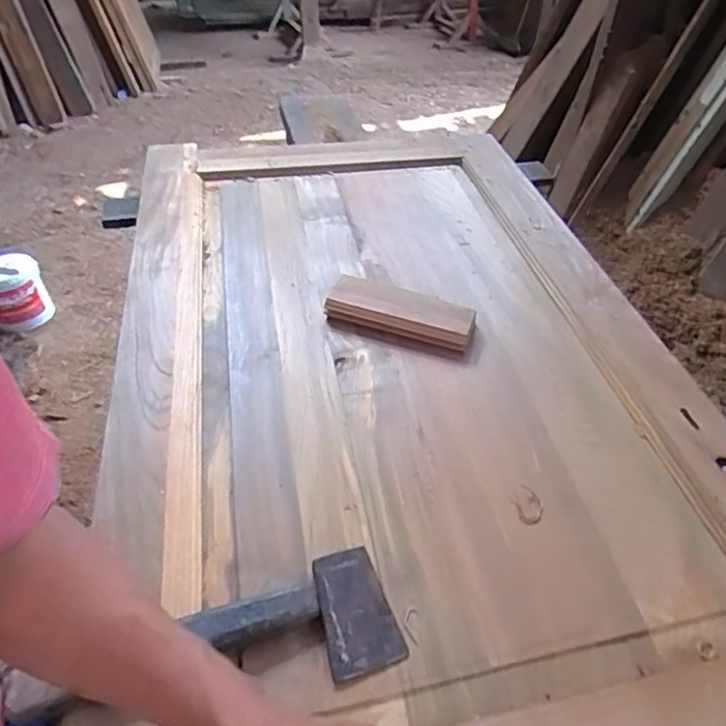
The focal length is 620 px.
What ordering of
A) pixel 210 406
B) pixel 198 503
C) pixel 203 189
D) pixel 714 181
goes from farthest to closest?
pixel 714 181 > pixel 203 189 > pixel 210 406 > pixel 198 503

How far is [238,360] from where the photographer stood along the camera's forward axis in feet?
2.963

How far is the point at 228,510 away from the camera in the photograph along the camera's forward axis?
2.446ft

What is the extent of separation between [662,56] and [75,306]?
1956 mm

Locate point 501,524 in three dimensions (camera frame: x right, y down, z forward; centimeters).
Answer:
(15.9, 18.3, 72.1)

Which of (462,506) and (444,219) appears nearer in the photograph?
(462,506)

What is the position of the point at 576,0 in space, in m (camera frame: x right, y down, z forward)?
(0.778, -1.323, 2.132)

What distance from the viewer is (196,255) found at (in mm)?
1075

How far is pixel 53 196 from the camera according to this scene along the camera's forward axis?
8.571 ft

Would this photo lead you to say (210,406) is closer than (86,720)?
No

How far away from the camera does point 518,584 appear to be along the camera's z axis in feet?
2.205

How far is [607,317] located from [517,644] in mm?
557

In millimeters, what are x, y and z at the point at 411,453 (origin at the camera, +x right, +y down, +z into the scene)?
(62, 112, 794)

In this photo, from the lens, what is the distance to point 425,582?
26.69 inches

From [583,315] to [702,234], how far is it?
585mm

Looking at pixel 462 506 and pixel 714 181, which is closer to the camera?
pixel 462 506

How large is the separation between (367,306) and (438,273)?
0.550 ft

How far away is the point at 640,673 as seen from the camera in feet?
2.011

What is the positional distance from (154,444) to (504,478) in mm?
432

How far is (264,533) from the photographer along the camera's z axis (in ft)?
2.355

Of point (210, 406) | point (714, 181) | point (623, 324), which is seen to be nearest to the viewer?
point (210, 406)

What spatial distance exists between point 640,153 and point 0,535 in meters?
1.633

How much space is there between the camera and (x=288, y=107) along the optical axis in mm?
1515
